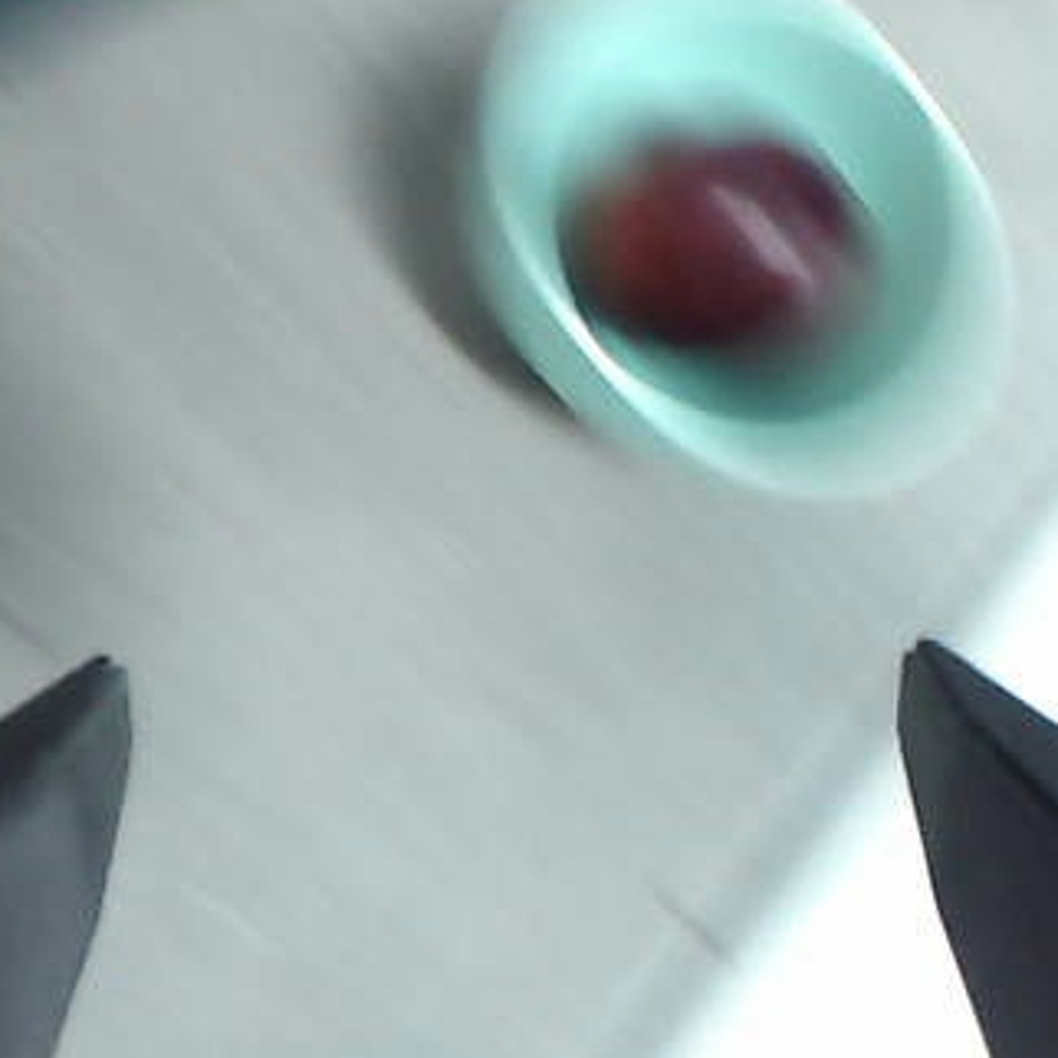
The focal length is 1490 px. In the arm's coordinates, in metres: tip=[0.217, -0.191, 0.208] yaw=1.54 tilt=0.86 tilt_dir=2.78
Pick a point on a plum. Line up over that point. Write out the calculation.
Plum: pixel (721, 238)
Where the gripper would land: (183, 889)
Offset right in the picture ≈ 0.093 m
Offset up in the picture ≈ 0.127 m
Picture right, in the arm's axes = (cos(yaw), sin(yaw)) = (cos(1.54), sin(1.54)) = (0.031, 1.000)
Picture up, in the arm's axes = (-sin(yaw), cos(yaw)) = (-1.000, 0.031)
Move = offset right · picture right + offset up · picture up = 0.093 · (0.031, 1.000) + 0.127 · (-1.000, 0.031) = (-0.124, 0.097) m
New position = tip + move = (0.217, -0.191) + (-0.124, 0.097) = (0.093, -0.094) m
Distance to move = √((-0.124)² + 0.097²) = 0.157 m
Lined up to begin with (within 0.02 m)? 0.157 ≥ 0.02, so no
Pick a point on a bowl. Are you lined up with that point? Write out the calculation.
Bowl: pixel (892, 382)
Where the gripper would land: (183, 889)
Offset right in the picture ≈ 0.147 m
Offset up in the picture ≈ 0.110 m
Picture right, in the arm's axes = (cos(yaw), sin(yaw)) = (cos(1.54), sin(1.54)) = (0.031, 1.000)
Picture up, in the arm's axes = (-sin(yaw), cos(yaw)) = (-1.000, 0.031)
Move = offset right · picture right + offset up · picture up = 0.147 · (0.031, 1.000) + 0.110 · (-1.000, 0.031) = (-0.105, 0.150) m
New position = tip + move = (0.217, -0.191) + (-0.105, 0.150) = (0.112, -0.041) m
Distance to move = √((-0.105)² + 0.150²) = 0.183 m
Lined up (within 0.02 m)? 0.183 ≥ 0.02, so no
